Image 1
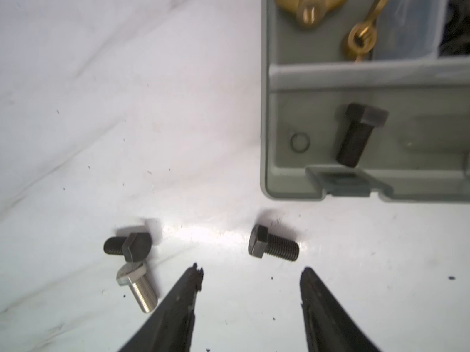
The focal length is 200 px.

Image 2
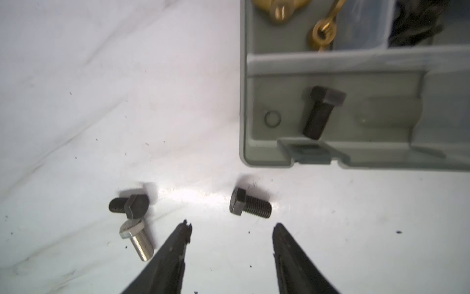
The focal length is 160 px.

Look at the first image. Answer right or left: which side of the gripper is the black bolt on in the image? Left
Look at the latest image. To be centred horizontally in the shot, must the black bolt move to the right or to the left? Right
